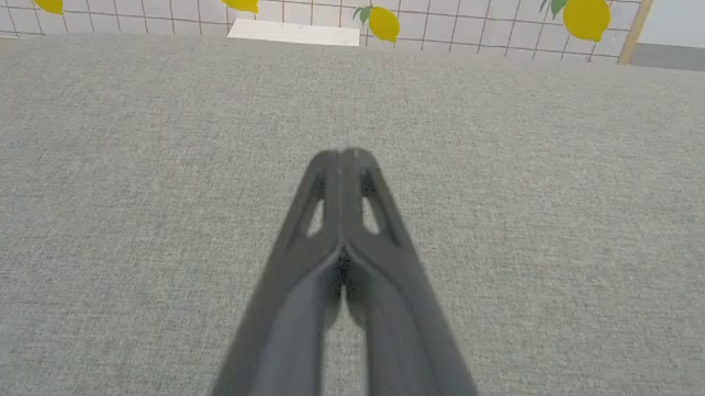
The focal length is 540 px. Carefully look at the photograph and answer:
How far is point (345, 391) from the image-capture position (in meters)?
0.20

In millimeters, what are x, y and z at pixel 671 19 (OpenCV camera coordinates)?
(647, -363, 1061)

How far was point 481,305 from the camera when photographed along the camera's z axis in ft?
0.75

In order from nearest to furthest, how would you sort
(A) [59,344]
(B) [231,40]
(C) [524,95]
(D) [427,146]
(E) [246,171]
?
1. (A) [59,344]
2. (E) [246,171]
3. (D) [427,146]
4. (C) [524,95]
5. (B) [231,40]

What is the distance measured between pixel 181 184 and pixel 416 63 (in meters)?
0.21

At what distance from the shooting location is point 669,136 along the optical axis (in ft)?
1.09

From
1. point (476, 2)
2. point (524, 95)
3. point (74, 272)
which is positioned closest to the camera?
point (74, 272)

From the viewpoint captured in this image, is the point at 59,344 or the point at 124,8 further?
the point at 124,8

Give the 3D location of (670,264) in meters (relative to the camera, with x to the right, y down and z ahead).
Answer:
(0.144, 0.030, 0.252)

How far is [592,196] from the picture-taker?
28.4 cm

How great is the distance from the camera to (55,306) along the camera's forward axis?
214 millimetres

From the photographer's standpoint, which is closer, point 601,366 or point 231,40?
point 601,366

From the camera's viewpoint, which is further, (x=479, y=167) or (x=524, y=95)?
(x=524, y=95)

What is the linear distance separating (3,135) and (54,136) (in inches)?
1.23

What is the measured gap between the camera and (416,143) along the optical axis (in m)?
0.31

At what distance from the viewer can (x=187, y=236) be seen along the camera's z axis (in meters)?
0.24

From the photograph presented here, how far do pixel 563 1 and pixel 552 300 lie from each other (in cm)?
78.0

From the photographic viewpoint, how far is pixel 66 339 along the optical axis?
0.20 m

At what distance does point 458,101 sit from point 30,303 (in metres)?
0.26

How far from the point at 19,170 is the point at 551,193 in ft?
0.92

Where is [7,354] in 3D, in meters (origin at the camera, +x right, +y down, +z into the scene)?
(-0.129, 0.059, 0.198)

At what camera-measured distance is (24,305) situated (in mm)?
213

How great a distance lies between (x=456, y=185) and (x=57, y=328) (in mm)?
193
